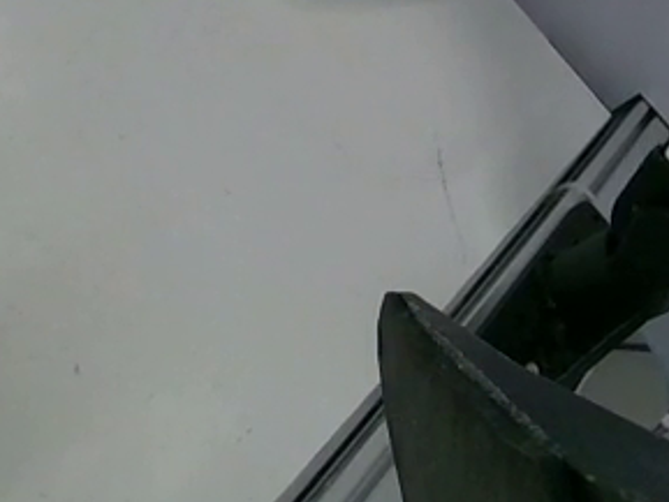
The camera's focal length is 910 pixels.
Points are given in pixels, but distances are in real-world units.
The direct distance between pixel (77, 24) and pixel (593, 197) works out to 42.0 centimeters.
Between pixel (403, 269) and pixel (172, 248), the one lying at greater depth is pixel (403, 269).
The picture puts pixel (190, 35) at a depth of 54.8 centimeters.
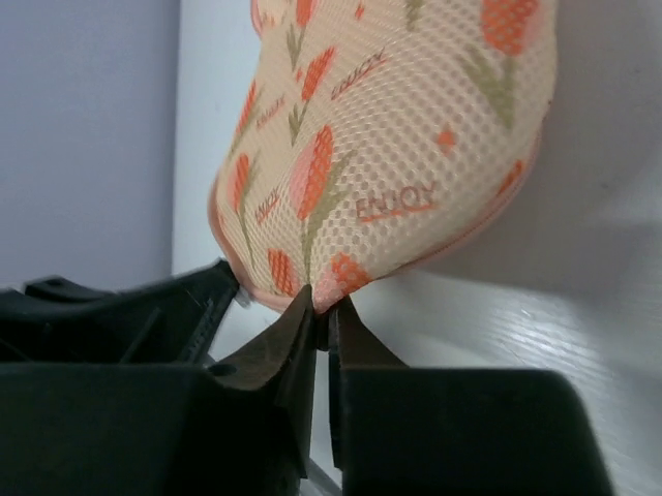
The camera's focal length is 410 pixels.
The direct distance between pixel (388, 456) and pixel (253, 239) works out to 15.0 centimeters.
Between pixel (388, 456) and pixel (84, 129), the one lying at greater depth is pixel (84, 129).
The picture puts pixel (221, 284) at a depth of 18.2 centimeters.
